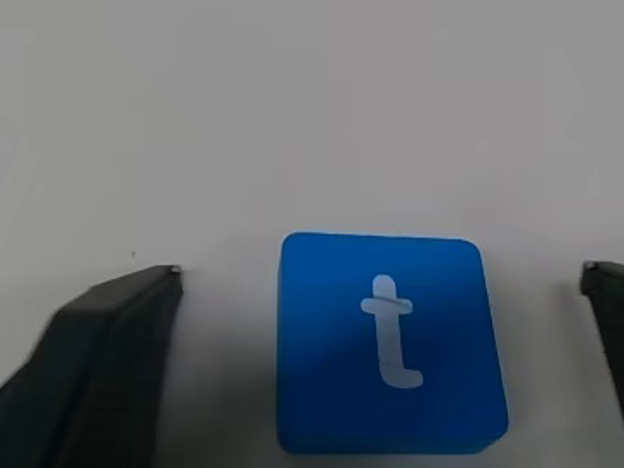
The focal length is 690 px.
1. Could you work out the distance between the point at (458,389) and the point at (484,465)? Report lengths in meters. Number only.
0.014
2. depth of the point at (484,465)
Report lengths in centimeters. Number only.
9.9
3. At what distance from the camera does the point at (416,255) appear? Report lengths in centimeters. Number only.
10.5
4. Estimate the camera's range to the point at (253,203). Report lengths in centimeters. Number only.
11.7
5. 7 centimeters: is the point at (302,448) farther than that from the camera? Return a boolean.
True
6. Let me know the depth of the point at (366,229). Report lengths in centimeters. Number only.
11.8
